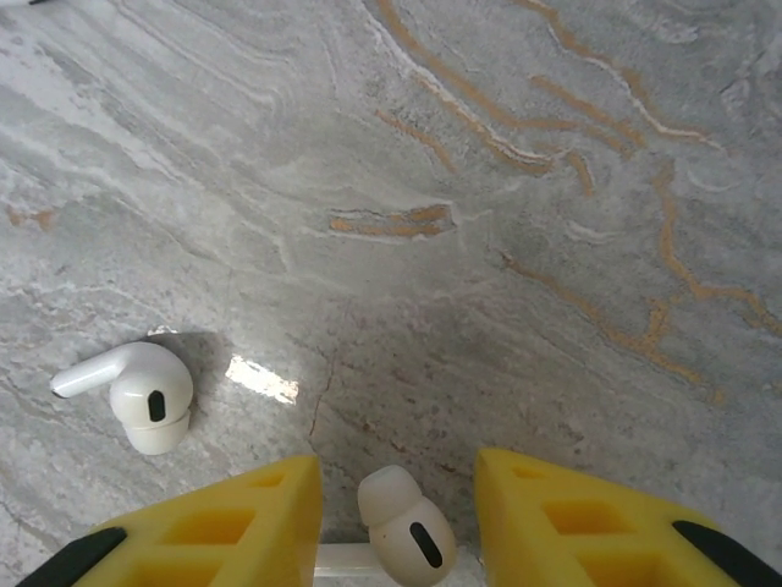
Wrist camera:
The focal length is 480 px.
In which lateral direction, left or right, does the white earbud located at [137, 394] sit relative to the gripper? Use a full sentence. To line up with the white earbud located at [137, 394], the gripper must shift left.
